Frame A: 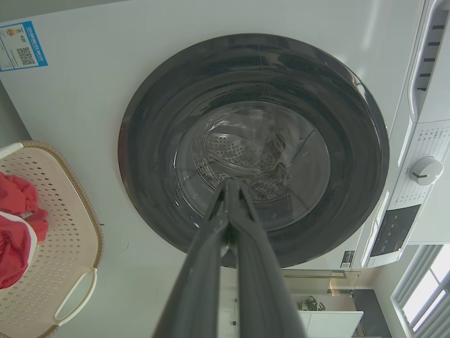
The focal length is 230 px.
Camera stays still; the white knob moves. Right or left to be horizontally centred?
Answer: Left
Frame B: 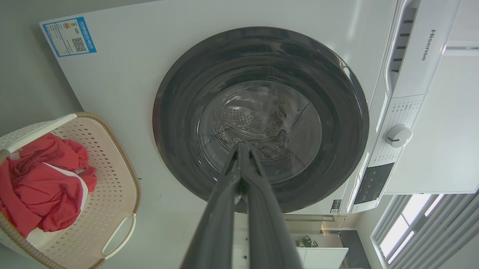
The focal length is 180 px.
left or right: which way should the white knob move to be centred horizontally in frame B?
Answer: Left
